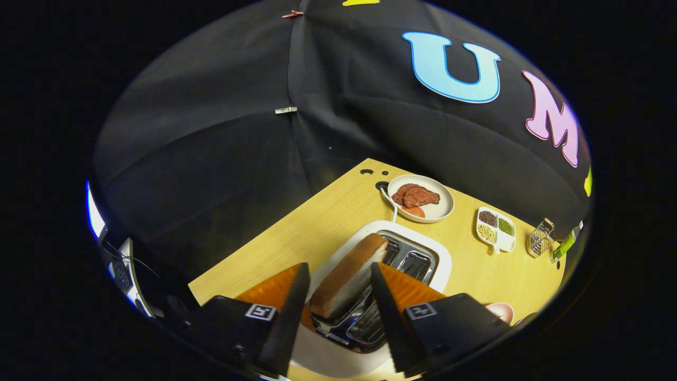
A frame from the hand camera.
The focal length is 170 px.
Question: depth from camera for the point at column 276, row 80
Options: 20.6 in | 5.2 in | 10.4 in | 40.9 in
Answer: 20.6 in

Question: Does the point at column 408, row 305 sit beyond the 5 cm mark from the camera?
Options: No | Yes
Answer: Yes

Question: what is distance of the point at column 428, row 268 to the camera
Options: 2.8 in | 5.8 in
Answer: 5.8 in

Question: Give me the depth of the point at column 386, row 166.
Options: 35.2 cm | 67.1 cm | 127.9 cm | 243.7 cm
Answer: 67.1 cm

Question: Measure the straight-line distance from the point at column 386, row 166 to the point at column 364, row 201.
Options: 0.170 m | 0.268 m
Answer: 0.268 m

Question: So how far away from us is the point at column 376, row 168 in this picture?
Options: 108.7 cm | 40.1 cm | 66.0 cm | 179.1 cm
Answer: 66.0 cm

